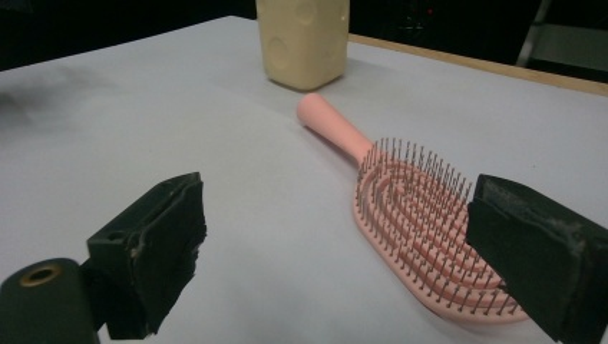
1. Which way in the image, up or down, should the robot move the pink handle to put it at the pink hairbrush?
Down
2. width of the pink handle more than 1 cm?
Yes
